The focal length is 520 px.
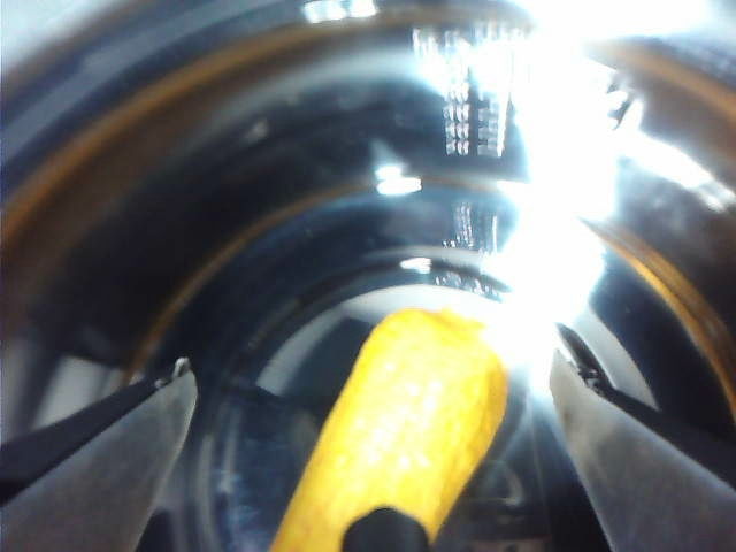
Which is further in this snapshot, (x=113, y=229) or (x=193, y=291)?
(x=193, y=291)

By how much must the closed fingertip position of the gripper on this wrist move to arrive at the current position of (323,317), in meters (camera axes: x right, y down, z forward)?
(-0.020, -0.010, 0.056)

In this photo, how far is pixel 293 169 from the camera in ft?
0.530

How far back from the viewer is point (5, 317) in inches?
5.04

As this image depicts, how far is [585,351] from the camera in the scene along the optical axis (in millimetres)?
168

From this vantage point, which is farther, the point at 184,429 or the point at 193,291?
the point at 193,291

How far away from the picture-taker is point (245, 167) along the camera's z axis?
155 millimetres

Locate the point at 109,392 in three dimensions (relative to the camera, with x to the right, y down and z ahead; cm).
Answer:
(-8.1, 3.6, 15.8)

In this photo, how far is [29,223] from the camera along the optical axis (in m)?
0.130

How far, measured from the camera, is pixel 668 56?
0.369 feet

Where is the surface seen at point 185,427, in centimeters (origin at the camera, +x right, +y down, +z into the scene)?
(-4.5, 3.6, 12.3)

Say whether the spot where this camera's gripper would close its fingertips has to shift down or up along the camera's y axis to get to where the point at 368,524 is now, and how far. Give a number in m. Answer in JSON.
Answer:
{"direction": "down", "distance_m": 0.027}

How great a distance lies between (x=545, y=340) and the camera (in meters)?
0.173

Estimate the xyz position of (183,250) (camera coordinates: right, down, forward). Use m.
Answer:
(-0.060, -0.007, 0.161)

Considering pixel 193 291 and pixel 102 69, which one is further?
pixel 193 291

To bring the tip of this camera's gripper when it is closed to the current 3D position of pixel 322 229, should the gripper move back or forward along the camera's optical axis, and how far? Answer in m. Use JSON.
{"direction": "forward", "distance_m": 0.045}

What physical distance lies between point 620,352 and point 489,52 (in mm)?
94

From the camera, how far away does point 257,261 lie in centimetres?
17.7

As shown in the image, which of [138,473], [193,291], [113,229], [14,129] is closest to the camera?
[138,473]

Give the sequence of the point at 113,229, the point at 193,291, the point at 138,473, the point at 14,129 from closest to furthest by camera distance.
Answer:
1. the point at 138,473
2. the point at 14,129
3. the point at 113,229
4. the point at 193,291

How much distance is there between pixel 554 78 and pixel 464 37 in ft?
0.081

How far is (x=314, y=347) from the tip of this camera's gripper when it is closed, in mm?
57

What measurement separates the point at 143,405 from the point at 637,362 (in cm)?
13.1

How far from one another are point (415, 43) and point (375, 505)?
0.112 metres

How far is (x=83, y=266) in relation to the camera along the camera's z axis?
0.468ft

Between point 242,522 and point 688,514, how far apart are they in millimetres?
133
